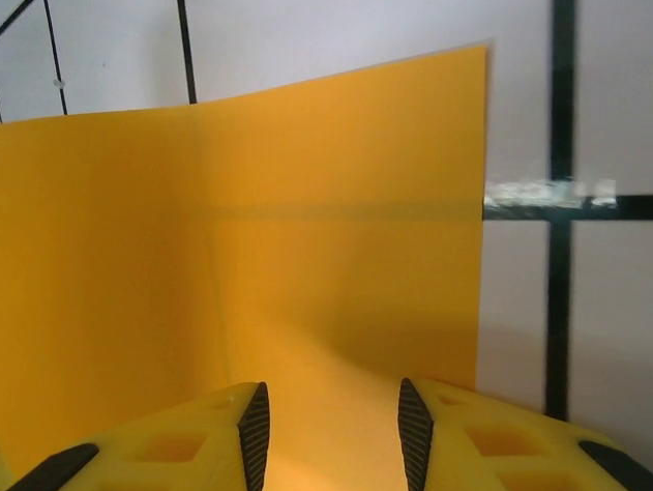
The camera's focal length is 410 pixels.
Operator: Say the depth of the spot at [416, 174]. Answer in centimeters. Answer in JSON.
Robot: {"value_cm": 8.3}
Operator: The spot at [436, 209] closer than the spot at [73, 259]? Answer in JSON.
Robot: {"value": true}
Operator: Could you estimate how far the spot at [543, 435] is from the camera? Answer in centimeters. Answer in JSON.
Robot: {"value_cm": 6.4}
